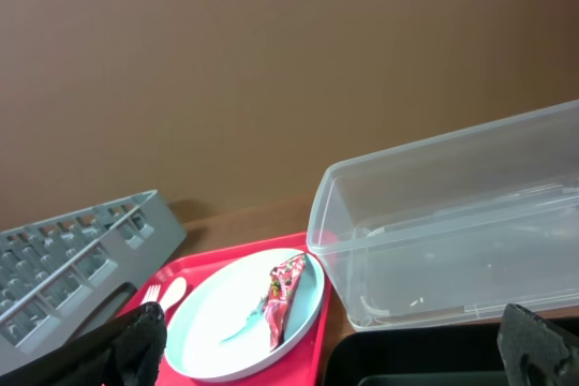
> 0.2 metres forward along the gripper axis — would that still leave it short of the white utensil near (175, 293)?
Yes
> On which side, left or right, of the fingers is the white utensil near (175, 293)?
Left
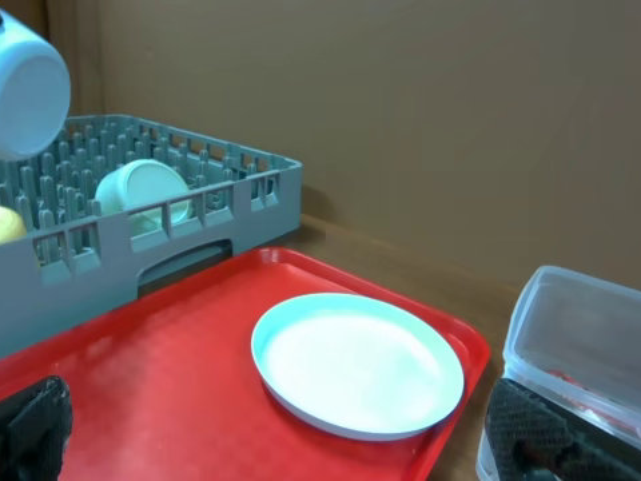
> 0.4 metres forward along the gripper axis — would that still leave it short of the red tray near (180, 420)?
No
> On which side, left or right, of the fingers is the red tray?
Left
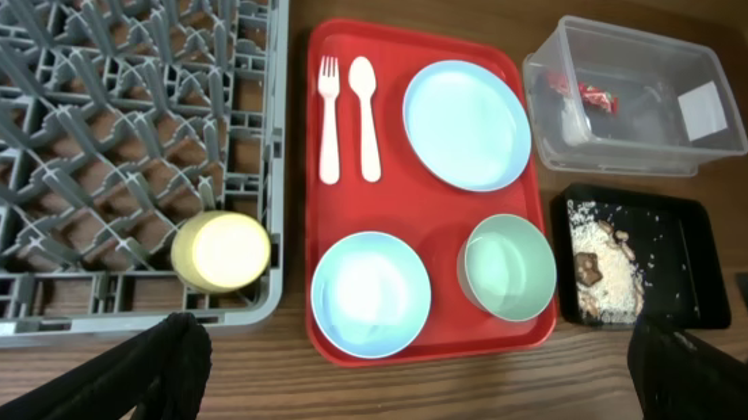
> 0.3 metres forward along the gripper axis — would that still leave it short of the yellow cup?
No
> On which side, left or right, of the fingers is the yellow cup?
Left
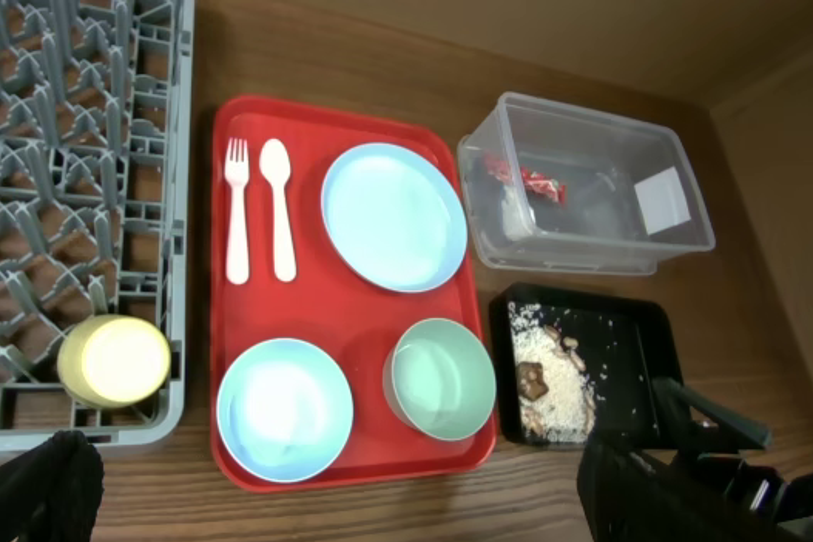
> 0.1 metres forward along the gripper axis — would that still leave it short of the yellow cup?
Yes
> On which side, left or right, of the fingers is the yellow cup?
Left
